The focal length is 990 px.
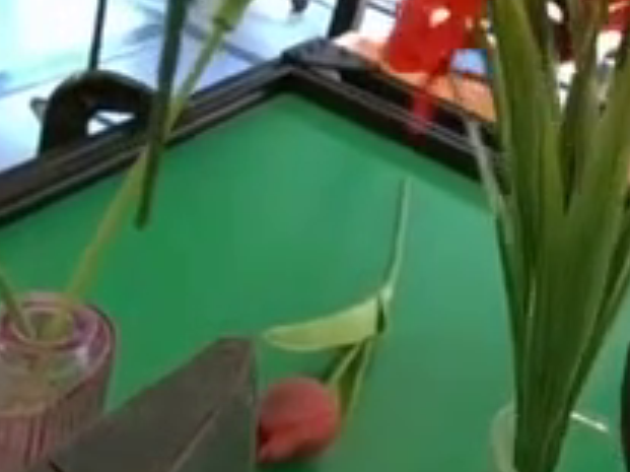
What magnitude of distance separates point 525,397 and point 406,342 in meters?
0.277

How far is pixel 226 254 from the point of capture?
1.803 feet

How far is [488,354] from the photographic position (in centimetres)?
53.0

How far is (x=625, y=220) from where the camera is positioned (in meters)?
0.223

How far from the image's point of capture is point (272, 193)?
24.38 inches

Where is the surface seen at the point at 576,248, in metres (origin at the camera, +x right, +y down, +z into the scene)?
(0.060, 0.003, 0.224)

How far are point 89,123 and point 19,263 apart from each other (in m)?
0.148

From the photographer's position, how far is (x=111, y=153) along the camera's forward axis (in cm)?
58.9

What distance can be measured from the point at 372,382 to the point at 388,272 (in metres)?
0.103

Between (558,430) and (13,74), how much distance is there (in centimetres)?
264.9

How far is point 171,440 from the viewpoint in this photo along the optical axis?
79 mm

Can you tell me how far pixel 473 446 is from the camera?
46.3 cm

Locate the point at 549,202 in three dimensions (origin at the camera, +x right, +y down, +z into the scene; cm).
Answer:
(5.4, -0.8, 22.3)

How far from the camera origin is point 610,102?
0.669 feet

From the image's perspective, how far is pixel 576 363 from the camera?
235 mm

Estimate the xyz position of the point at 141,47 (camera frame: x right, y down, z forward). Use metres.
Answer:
(-0.526, -0.576, 3.016)
